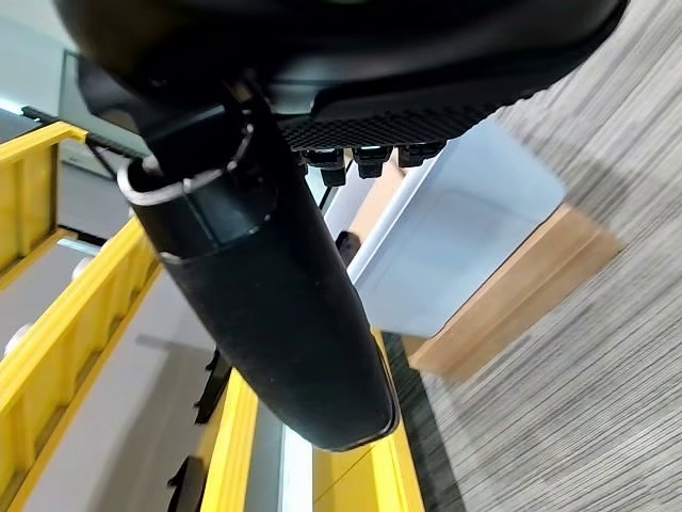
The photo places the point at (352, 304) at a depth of 7.9 cm.
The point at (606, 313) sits 65.9 cm from the camera.
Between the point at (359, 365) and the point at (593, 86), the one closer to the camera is the point at (359, 365).
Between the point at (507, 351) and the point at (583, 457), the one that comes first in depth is the point at (583, 457).
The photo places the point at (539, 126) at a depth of 101.9 cm.
